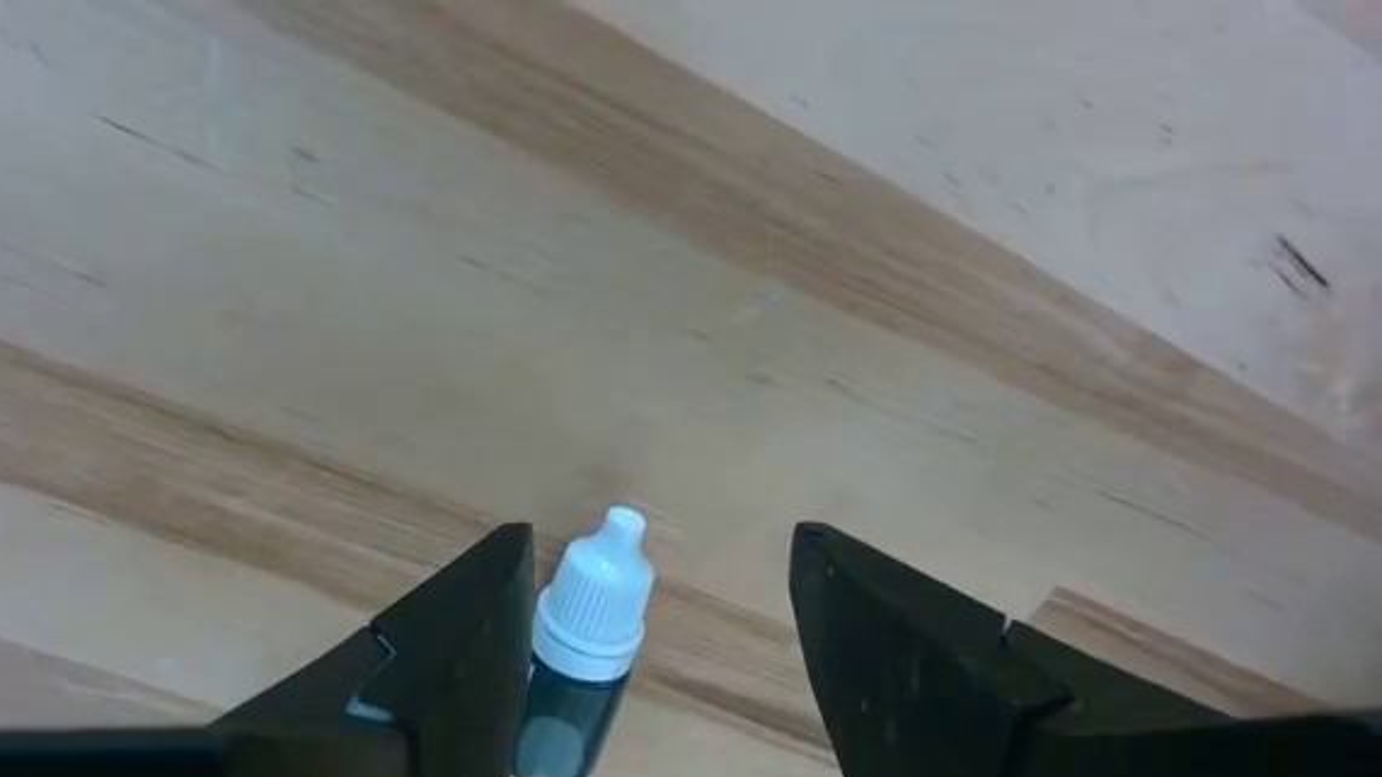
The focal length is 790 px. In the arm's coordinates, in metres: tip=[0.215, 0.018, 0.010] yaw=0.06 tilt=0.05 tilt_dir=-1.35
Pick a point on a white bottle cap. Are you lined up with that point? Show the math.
White bottle cap: at (591, 608)
Spot straight below the gripper: (669, 490)
Gap right in the image ~ -0.013 m
Gap up in the image ~ -0.012 m
Image right, in the arm's axes = (cos(yaw), sin(yaw)) = (cos(0.06), sin(0.06)) = (0.998, 0.060)
Image up, in the arm's axes = (-sin(yaw), cos(yaw)) = (-0.060, 0.998)
Move = gap right * image right + gap up * image up = -0.013 * (0.998, 0.060) + (-0.012) * (-0.060, 0.998) = (-0.012, -0.013) m
Target = tip + move = (0.215, 0.018) + (-0.012, -0.013) = (0.203, 0.005) m
Distance to move = sqrt((-0.012)**2 + (-0.013)**2) = 0.018 m
Lined up (within 0.02 m)? 0.018 < 0.02, so yes
